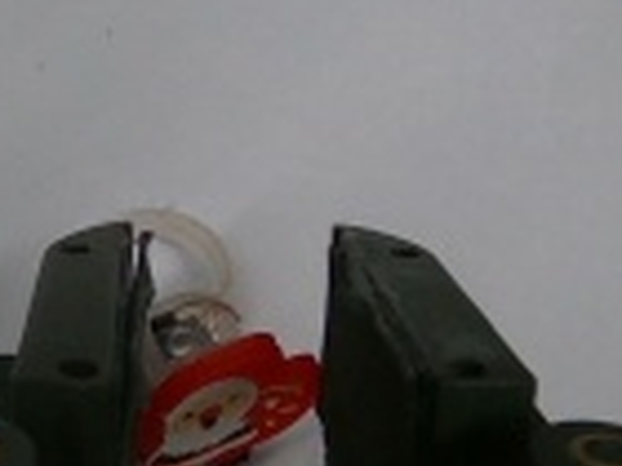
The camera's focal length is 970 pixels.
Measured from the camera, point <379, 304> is 3 in away.
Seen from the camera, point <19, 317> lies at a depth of 4 in.
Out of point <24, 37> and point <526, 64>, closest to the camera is point <24, 37>.
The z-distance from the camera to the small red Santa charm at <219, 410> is 4 in.
